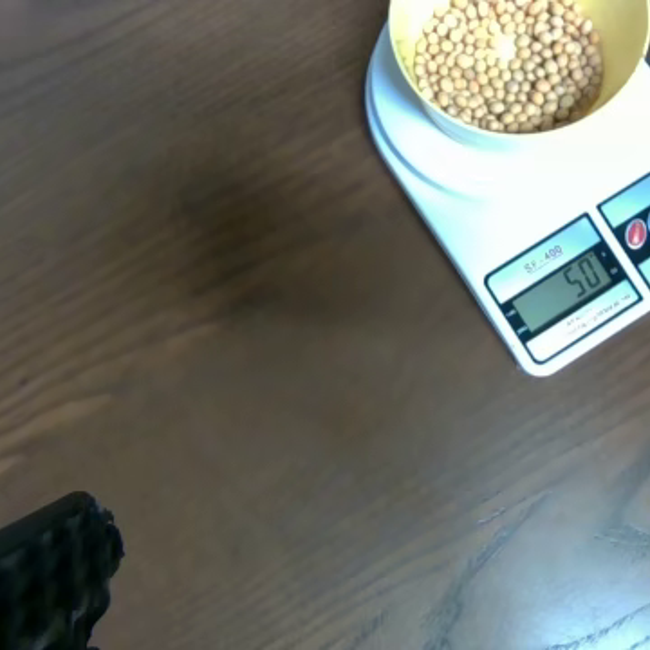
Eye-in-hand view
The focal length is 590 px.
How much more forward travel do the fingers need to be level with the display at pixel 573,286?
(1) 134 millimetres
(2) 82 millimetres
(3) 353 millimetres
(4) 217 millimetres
4
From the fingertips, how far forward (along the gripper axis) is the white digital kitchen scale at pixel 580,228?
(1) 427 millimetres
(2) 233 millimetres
2
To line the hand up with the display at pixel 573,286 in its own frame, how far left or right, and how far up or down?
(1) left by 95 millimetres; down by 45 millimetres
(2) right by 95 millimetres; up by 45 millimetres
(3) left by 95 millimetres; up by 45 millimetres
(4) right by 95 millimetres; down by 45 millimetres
4
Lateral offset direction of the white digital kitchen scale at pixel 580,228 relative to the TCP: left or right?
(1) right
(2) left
1
